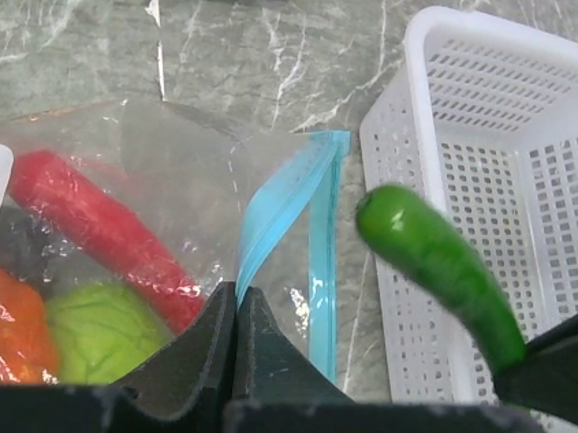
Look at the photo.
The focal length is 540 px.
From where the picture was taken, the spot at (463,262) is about twenty-three centimetres away.
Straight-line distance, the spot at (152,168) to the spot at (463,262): twenty centimetres.
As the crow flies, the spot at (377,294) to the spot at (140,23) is twenty-six centimetres.
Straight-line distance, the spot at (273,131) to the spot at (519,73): twenty centimetres.
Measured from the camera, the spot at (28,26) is thirty-two centimetres away.
